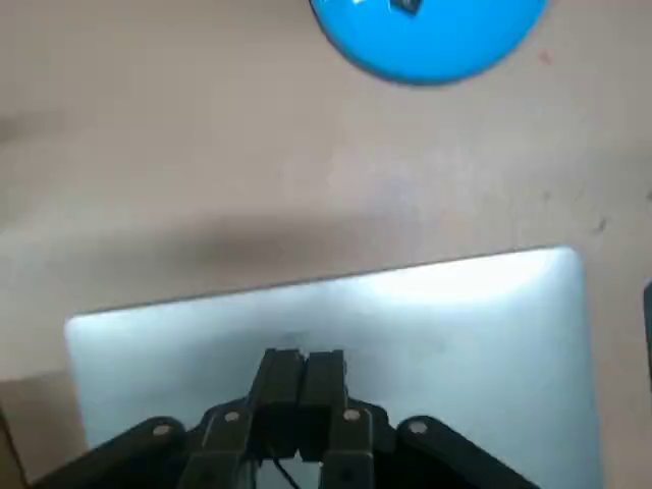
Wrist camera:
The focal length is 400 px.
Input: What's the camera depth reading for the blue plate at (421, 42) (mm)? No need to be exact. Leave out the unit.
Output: 214
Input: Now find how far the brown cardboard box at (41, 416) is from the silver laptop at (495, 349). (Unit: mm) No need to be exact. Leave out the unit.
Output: 284
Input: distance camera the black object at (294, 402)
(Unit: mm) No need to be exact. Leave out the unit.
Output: 110
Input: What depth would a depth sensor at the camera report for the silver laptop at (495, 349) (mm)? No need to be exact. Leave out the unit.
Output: 232
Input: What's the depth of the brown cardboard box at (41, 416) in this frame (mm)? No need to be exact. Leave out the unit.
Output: 246
